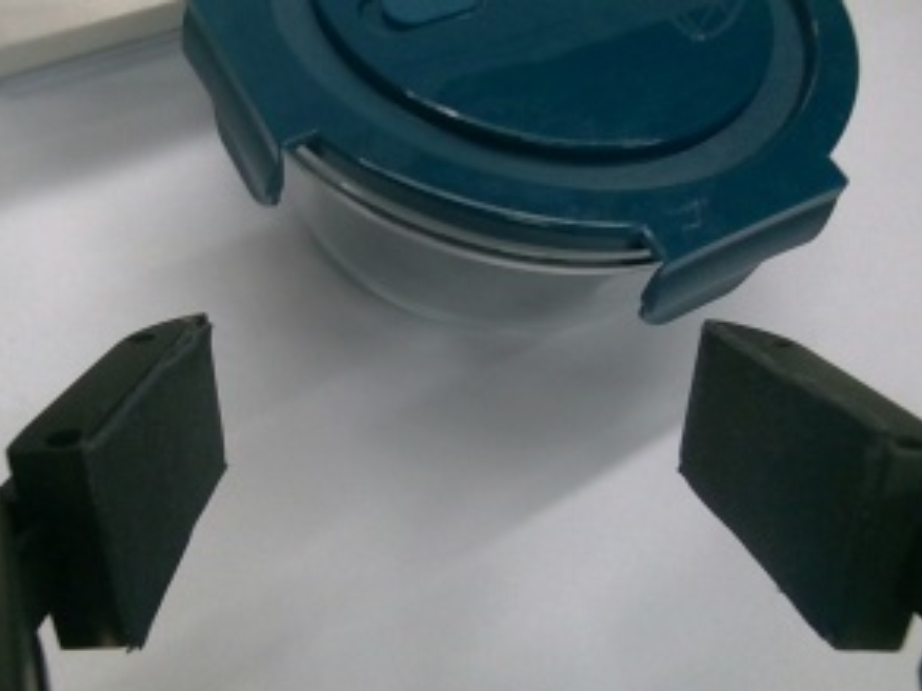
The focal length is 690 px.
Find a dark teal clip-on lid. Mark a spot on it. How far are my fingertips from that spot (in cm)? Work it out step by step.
Where the fingertips would meet: at (437, 349), depth: about 10.8 cm
Dark teal clip-on lid: at (592, 127), depth: about 13.7 cm
Forward = object depth - fingertip depth = 13.7 - 10.8 = 2.9 cm
Right of the fingertips: about 3.2 cm
Down from the fingertips: about -4.6 cm
Straight-line distance = sqrt(forward^2 + right^2 + down^2) = sqrt(2.9^2 + 3.2^2 + (-4.6)^2) = 6.3 cm
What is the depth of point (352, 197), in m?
0.133
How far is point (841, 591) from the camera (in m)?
0.079
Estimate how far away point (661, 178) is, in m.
0.137
